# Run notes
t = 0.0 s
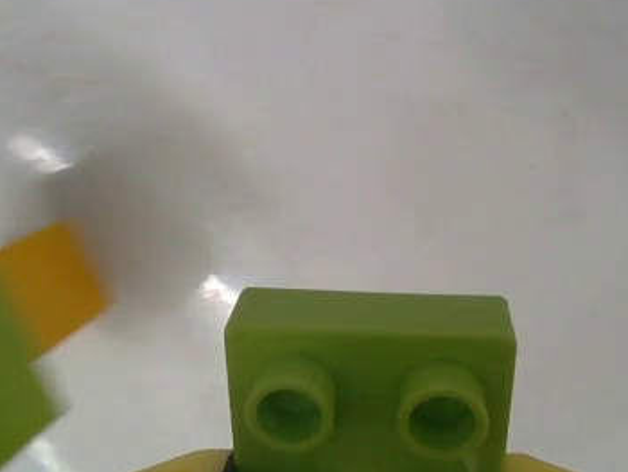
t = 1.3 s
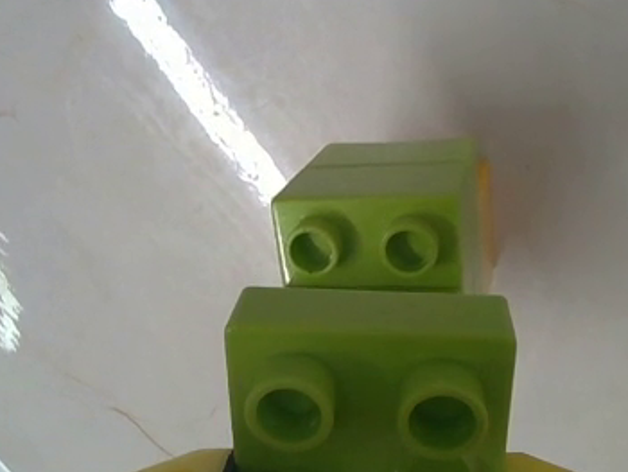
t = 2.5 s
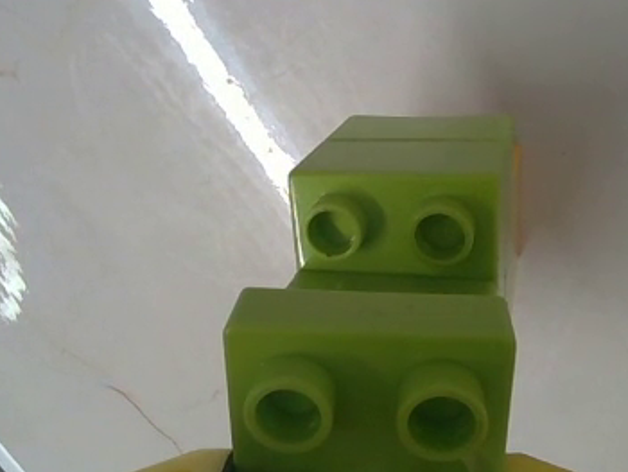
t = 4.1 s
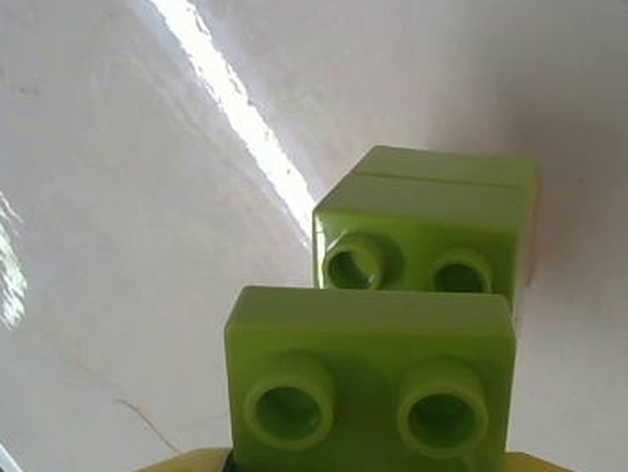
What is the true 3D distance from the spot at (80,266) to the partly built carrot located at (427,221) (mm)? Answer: 153 mm
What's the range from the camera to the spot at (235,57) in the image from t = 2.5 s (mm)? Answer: 183 mm
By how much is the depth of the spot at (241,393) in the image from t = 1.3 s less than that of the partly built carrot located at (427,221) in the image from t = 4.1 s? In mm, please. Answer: 23 mm
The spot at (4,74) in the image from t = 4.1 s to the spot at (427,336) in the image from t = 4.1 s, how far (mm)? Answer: 177 mm
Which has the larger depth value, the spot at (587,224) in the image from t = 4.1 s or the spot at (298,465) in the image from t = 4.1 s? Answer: The spot at (587,224) in the image from t = 4.1 s
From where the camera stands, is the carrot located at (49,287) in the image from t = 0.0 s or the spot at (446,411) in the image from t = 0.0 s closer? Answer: The spot at (446,411) in the image from t = 0.0 s
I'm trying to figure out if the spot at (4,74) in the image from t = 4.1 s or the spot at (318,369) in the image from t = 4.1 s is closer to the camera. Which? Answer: The spot at (318,369) in the image from t = 4.1 s
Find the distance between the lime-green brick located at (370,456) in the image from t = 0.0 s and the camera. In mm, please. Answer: 82 mm
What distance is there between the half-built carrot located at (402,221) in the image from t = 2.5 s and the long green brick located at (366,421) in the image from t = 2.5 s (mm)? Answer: 32 mm
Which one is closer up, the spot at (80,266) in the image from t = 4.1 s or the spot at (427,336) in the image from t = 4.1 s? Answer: The spot at (427,336) in the image from t = 4.1 s
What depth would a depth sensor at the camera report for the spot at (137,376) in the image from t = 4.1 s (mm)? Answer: 238 mm
